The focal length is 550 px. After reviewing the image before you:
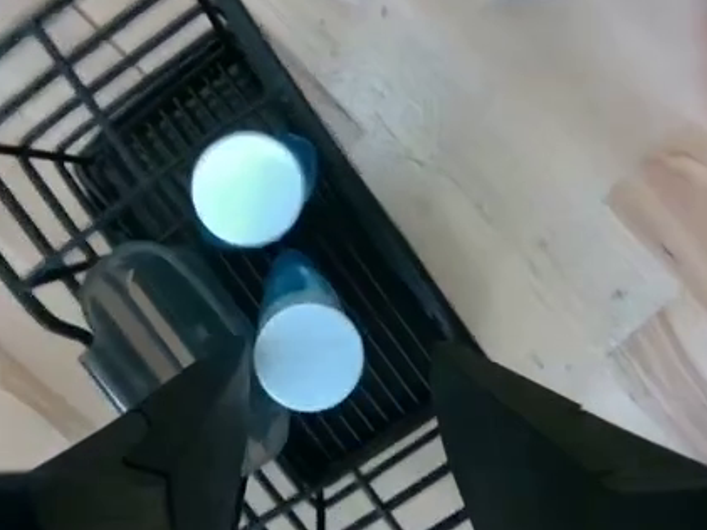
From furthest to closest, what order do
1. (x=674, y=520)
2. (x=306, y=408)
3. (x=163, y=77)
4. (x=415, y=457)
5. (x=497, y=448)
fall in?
(x=415, y=457) > (x=163, y=77) > (x=306, y=408) > (x=497, y=448) > (x=674, y=520)

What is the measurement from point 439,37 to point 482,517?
0.171 metres

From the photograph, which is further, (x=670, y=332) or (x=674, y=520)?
(x=670, y=332)

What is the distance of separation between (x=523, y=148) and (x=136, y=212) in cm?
14.7

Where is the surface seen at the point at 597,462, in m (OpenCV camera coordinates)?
(0.027, 0.022, 0.064)

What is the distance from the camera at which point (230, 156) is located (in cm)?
10.5

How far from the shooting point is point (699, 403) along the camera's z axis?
9.04 inches

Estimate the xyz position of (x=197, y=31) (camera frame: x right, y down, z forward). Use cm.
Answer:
(-5.9, -8.8, 19.8)

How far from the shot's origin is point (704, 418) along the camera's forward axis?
9.08 inches

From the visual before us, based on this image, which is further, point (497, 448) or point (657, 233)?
point (657, 233)

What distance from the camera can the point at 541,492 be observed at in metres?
0.071

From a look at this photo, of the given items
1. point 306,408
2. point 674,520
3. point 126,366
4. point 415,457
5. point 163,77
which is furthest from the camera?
point 415,457

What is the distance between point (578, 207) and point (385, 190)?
0.073 m

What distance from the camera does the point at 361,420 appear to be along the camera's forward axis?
0.705 feet

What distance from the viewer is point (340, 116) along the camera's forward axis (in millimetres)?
205

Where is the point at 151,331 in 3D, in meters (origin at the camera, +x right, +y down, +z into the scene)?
(-0.052, 0.017, 0.135)

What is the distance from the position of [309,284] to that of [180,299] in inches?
1.42

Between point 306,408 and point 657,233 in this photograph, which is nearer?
point 306,408

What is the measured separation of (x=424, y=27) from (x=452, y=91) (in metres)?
0.025

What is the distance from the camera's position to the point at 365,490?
0.214 metres

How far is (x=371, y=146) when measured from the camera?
20.8 centimetres

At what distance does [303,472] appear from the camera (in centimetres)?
21.4

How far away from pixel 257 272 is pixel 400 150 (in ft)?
0.232
